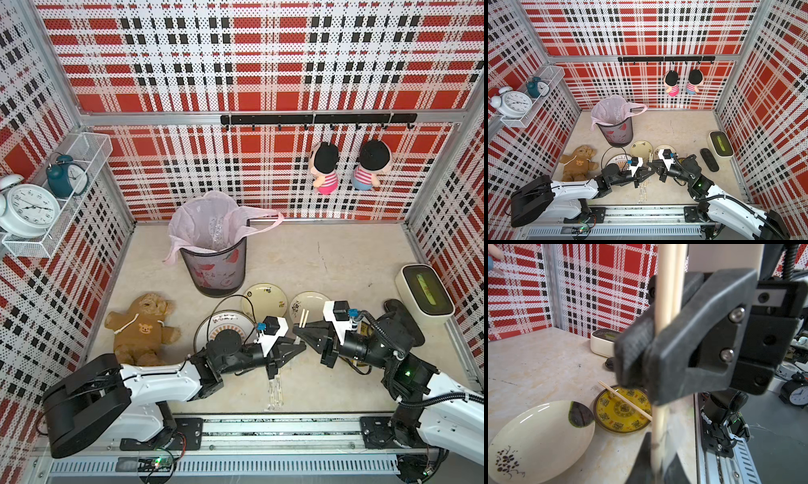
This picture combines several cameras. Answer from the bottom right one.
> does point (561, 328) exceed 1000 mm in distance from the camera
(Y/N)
N
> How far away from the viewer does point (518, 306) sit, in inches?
22.4 in
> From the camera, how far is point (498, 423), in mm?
274 mm
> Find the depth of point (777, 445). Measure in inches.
13.4 in
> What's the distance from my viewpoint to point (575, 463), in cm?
24.0 cm
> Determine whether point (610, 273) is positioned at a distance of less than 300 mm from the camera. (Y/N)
N
